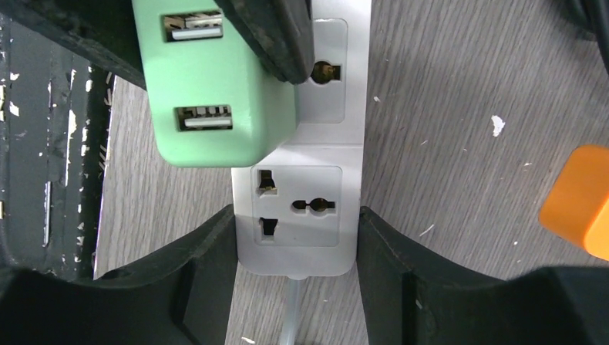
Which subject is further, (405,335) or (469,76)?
(469,76)

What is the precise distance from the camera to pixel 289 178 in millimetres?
125

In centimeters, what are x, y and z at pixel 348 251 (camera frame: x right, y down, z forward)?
(1.8, 3.2, 13.4)

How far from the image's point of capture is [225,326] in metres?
0.118

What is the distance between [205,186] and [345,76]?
0.325 ft

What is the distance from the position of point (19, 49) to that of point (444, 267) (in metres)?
0.205

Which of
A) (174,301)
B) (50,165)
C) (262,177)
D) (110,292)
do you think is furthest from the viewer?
(50,165)

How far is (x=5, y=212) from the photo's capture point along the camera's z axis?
180mm

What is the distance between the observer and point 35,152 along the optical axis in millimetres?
171

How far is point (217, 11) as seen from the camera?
6.3 cm

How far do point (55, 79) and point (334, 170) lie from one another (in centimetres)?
14.7

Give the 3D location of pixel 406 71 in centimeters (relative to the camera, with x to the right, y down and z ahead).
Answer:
(4.9, -4.9, 16.1)

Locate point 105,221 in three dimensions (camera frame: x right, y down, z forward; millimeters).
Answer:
(-109, 27, 181)

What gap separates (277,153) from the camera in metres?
0.123

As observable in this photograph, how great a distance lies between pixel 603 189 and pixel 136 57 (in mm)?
189

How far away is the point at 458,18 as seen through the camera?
0.155 metres

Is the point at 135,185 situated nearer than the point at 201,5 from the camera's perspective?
No

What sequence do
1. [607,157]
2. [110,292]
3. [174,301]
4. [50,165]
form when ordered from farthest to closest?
[50,165] > [607,157] > [174,301] > [110,292]

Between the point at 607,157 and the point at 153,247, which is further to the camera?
the point at 153,247

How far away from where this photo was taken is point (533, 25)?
0.509 ft

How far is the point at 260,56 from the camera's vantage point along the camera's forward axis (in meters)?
0.064

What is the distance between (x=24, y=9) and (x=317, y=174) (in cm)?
9.2

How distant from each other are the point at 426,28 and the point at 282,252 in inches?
4.79
